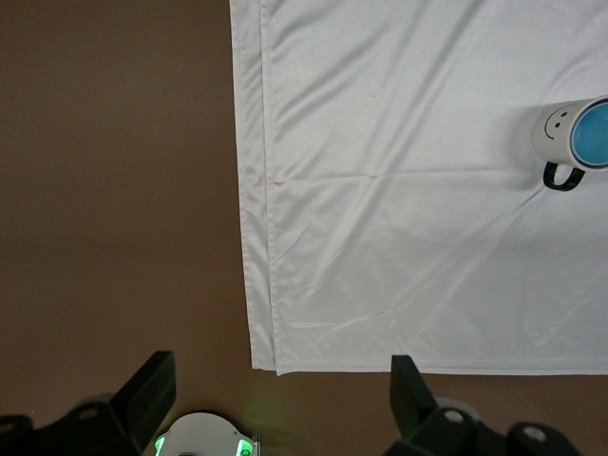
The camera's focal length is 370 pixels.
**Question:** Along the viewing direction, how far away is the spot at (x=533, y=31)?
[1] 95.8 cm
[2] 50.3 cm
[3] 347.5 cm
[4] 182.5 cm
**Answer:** 2

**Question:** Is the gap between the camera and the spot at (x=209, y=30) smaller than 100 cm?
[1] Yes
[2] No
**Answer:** 1

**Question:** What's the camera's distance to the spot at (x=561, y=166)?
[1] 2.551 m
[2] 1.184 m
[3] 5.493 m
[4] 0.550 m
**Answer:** 4

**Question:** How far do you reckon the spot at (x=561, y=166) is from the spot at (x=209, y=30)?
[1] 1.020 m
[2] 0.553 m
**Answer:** 2

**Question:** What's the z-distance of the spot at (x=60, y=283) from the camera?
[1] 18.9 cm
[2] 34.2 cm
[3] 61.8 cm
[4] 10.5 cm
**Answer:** 3

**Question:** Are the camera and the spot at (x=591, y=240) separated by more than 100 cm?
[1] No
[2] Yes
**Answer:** 1

